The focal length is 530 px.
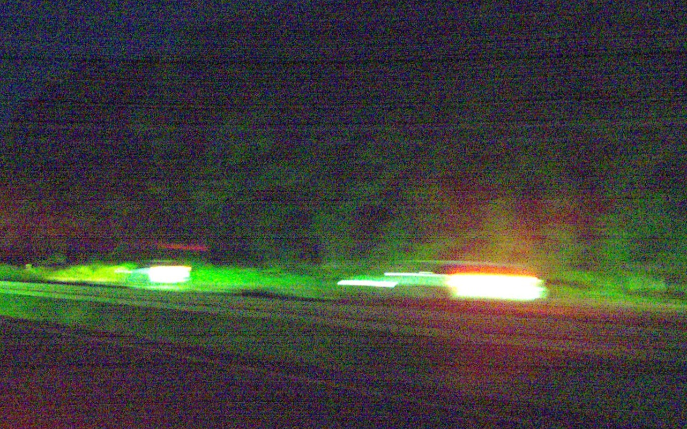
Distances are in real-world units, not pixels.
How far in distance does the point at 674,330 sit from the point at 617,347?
0.46m

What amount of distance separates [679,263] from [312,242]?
1921 centimetres

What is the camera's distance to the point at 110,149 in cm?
4065

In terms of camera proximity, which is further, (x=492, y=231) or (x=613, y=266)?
(x=492, y=231)

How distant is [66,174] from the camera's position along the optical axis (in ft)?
135

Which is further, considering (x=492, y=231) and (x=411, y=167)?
(x=492, y=231)

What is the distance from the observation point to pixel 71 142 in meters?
43.5

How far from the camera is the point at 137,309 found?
33.7 ft

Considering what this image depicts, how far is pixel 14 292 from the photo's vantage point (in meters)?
12.1

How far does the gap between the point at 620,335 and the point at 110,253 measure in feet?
152

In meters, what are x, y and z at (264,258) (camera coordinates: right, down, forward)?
(-4.72, 2.54, 31.44)

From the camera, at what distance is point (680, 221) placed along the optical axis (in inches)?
985

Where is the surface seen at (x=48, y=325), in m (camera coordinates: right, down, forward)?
(-6.02, 2.20, 10.12)

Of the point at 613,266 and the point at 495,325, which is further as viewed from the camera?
the point at 613,266

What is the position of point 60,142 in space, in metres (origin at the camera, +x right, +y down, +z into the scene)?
(-24.73, -6.23, 44.25)

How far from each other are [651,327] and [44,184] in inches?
1776

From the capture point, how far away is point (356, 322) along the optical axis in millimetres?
6821

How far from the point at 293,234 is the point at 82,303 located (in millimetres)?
21355

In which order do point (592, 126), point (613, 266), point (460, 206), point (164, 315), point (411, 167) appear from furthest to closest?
point (460, 206) > point (411, 167) > point (613, 266) > point (592, 126) > point (164, 315)

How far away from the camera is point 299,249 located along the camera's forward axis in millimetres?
34386

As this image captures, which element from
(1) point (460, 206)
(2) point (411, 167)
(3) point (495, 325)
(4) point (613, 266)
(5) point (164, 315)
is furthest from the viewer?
(1) point (460, 206)

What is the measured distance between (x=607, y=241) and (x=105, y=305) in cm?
2202

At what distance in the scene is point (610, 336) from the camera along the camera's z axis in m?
5.44
